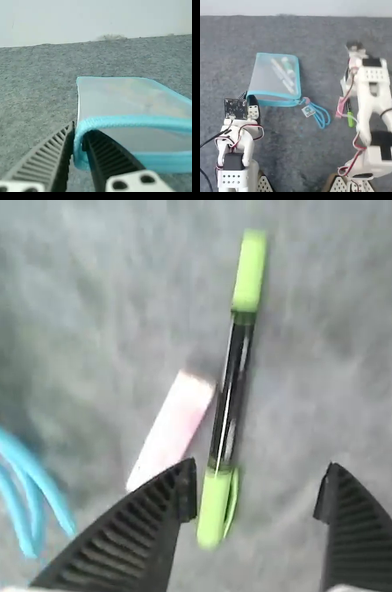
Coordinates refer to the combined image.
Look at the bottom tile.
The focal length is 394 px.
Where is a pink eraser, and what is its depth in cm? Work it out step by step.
Position in the image: (172, 430)
Opposite edges: (152, 427), (188, 445)
Apparent size = √((188 − 152)² + (445 − 427)²) = 40 px
Real size ≈ 1.8 cm
Depth = focal length × real size / apparent size = 394 × 1.8 / 40 = 17.7 cm
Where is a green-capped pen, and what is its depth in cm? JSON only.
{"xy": [235, 375], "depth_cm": 16.6}
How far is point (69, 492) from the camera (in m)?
0.191
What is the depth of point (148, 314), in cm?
16.4
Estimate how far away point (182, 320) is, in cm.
16.4
